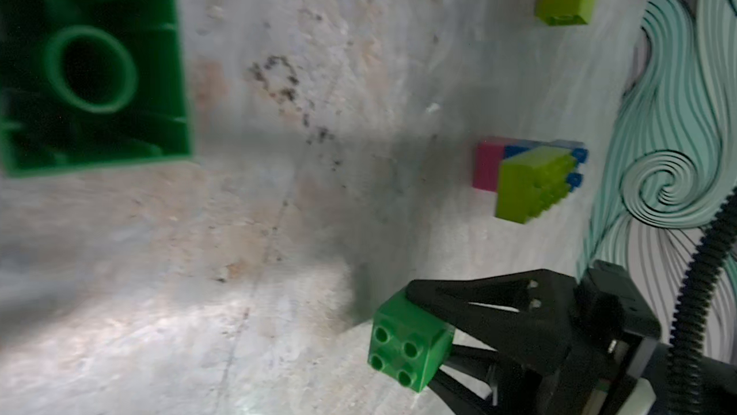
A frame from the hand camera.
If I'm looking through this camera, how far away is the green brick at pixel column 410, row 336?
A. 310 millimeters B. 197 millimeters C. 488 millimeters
B
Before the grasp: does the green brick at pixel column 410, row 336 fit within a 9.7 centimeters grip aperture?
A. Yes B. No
A
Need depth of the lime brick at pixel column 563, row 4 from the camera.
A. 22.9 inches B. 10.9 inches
B
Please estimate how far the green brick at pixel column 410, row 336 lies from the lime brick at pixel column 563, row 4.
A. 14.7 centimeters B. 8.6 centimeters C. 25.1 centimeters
C
